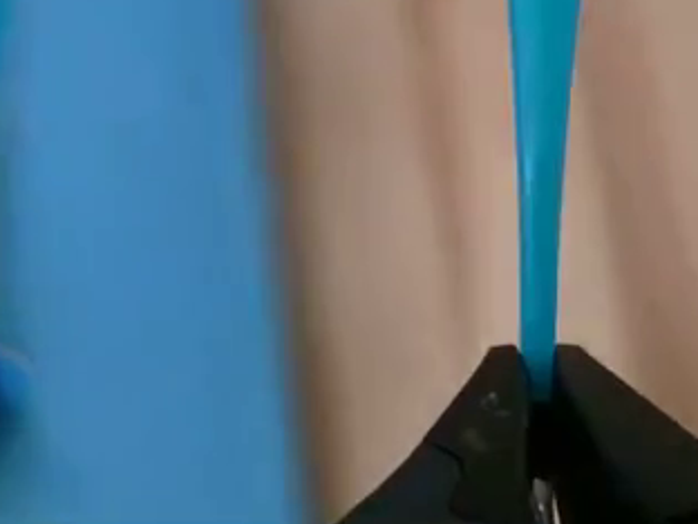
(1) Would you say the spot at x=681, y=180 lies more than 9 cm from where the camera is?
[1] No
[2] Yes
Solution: [2] Yes
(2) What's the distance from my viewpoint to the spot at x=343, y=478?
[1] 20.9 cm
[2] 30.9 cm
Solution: [1] 20.9 cm
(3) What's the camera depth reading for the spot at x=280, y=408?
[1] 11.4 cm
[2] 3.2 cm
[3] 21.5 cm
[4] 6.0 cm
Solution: [3] 21.5 cm
